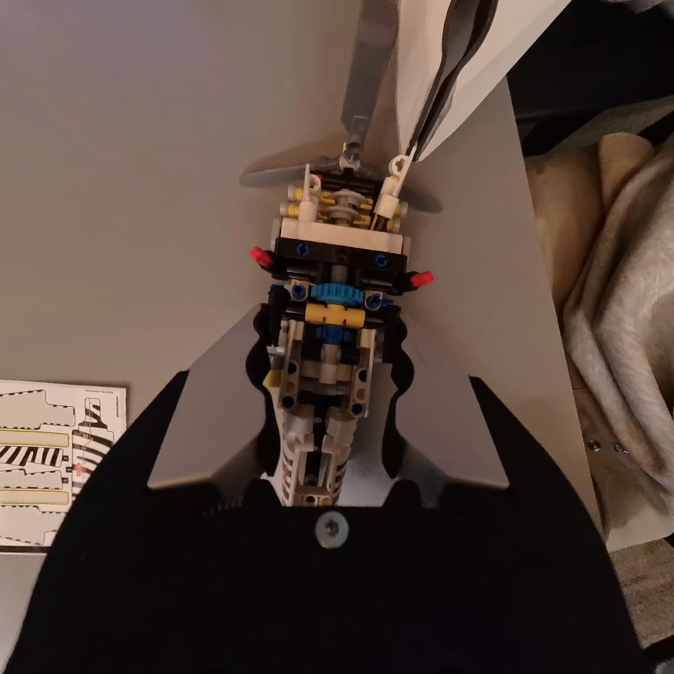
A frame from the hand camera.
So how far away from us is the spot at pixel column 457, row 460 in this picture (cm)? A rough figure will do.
7 centimeters
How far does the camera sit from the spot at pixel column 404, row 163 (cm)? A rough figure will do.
11 centimeters
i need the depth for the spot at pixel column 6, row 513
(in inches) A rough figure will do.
7 inches
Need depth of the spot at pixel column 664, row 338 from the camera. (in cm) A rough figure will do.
20 centimeters
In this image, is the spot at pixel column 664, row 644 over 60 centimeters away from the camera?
no
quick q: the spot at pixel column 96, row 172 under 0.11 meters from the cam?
no
